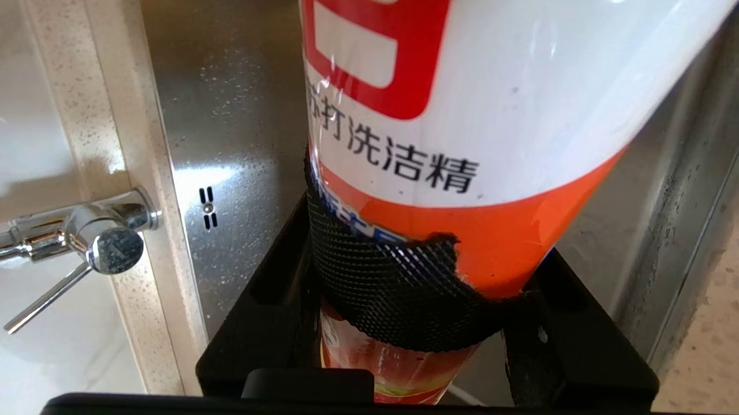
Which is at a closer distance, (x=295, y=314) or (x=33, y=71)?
(x=295, y=314)

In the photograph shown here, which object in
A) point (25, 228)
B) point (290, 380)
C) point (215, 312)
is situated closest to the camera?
point (290, 380)

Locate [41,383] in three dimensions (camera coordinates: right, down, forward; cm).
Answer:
(-38.2, 19.7, 42.7)

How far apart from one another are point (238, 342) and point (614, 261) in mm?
333

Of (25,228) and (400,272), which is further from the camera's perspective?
(25,228)

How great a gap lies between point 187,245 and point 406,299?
0.395m

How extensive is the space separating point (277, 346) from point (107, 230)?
0.335 metres

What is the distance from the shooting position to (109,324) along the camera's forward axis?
46.5 cm

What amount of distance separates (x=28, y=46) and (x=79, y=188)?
0.461ft

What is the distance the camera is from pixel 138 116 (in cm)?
35.9

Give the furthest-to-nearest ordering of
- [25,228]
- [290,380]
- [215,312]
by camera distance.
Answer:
[215,312]
[25,228]
[290,380]

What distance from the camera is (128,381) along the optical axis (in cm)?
50.4

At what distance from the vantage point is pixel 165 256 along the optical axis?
16.80 inches

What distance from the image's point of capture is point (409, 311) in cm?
8.3

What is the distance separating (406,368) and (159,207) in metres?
0.373

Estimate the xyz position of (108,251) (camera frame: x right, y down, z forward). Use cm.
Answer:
(-23.5, 3.5, 32.9)

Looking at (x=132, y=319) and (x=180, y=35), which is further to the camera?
(x=132, y=319)

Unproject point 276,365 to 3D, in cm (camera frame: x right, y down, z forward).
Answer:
(-1.9, 3.0, 7.4)

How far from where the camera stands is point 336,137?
0.209ft

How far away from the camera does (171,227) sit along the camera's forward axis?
39.6cm

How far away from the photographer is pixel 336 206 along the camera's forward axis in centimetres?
7.4

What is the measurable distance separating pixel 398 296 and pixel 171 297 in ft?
1.529

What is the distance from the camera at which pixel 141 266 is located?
46.7 centimetres
